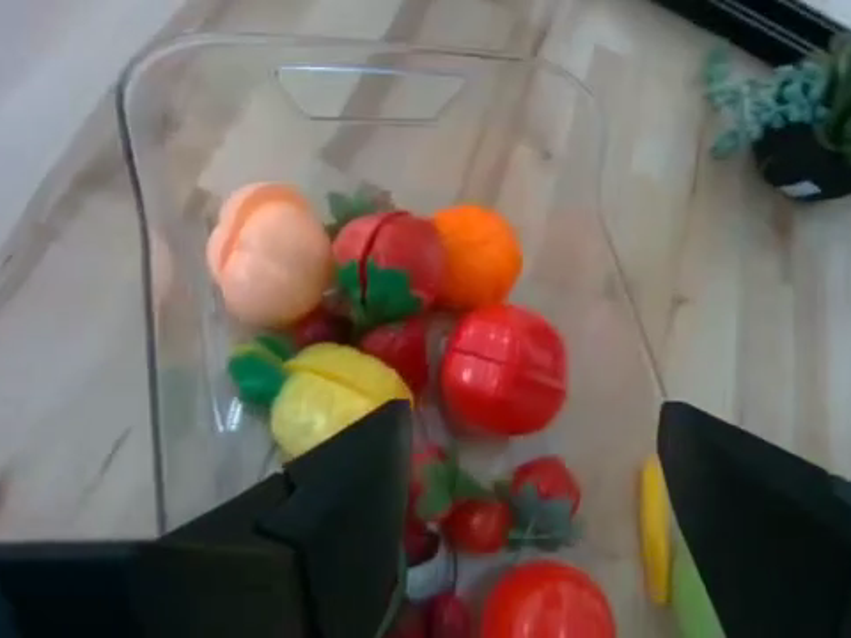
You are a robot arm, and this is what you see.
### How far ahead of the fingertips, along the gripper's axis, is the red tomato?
Around 110 mm forward.

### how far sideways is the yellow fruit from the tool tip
Something like 67 mm left.

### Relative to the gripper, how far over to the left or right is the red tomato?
It's 4 mm left.

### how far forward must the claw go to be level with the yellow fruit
I'd say 91 mm.

